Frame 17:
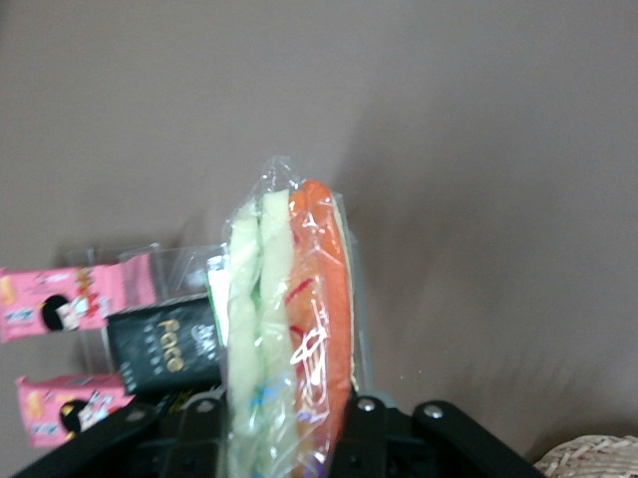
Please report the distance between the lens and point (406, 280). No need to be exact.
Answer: 35 cm
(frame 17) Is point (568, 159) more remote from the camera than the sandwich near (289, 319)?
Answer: yes
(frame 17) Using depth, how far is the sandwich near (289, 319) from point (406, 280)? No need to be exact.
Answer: 23 cm
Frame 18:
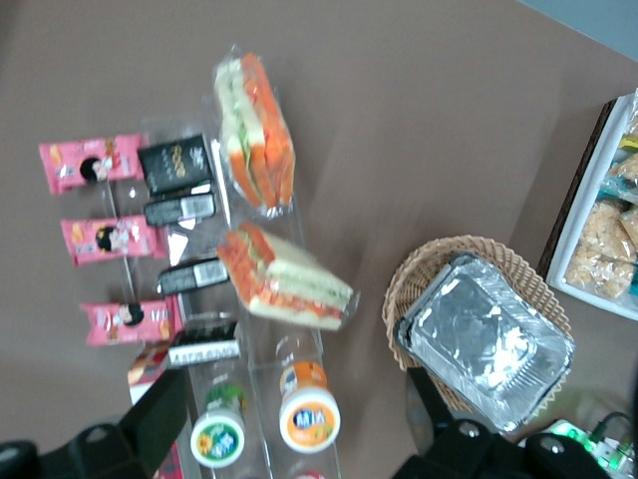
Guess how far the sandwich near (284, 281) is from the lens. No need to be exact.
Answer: 31 cm
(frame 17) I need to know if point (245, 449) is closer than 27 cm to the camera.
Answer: yes
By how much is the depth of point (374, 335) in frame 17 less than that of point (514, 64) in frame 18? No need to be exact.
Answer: 22 cm
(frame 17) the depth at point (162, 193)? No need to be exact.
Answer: 35 cm
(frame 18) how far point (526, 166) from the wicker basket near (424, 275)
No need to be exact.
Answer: 24 cm
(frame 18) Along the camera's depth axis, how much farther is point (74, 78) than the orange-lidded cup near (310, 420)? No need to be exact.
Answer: 16 cm
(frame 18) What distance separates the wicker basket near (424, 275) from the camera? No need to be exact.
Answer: 54 cm
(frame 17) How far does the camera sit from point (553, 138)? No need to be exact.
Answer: 33 cm
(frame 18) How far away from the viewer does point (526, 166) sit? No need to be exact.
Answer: 59 cm
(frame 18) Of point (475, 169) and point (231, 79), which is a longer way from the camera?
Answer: point (475, 169)
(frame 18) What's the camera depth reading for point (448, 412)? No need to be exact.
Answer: 11 cm
